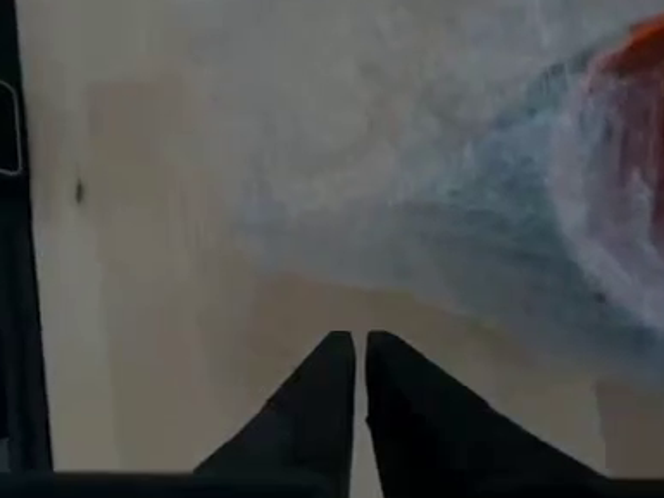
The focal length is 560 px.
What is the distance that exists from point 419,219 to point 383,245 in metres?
0.020

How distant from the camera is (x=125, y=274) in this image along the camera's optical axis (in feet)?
0.842

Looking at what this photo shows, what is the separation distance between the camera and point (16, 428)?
0.253m

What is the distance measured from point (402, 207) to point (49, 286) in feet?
0.556

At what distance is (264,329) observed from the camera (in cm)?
25.2

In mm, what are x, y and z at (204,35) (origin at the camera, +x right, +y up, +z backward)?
(-61, 101, -264)

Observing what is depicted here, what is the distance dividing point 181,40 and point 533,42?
0.534 feet

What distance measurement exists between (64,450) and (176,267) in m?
0.100

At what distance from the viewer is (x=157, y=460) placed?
250 mm

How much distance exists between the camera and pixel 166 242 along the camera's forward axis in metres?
0.257

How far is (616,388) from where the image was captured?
245 mm

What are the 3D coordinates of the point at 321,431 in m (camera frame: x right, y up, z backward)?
(-0.001, -0.021, -0.064)

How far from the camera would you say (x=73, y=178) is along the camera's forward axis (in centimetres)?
26.1

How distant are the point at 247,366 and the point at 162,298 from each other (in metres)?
0.050

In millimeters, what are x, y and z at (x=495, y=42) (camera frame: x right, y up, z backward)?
(74, 94, -258)

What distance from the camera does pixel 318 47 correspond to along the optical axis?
0.261 meters

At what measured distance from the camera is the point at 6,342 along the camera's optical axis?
0.256 metres

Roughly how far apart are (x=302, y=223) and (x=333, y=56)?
79 millimetres
